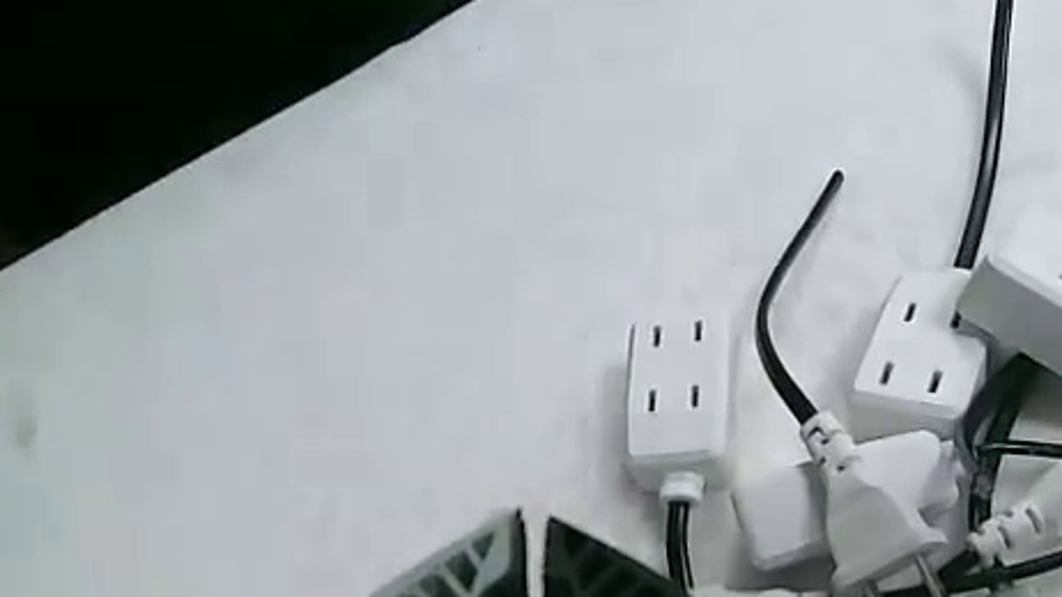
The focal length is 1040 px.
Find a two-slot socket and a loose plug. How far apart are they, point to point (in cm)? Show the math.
Two-slot socket: at (679, 398), depth ≈ 27.6 cm
Loose plug: at (860, 531), depth ≈ 22.6 cm
Difference in the image plane ≈ 4.4 cm
Depth difference = 27.6 - 22.6 = 5.0 cm
Distance = √(difference in the image plane² + depth difference²) = √(4.4² + 5.0²) = 6.7 cm
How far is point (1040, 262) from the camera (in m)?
0.246
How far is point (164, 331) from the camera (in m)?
0.408
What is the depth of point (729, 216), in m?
0.340
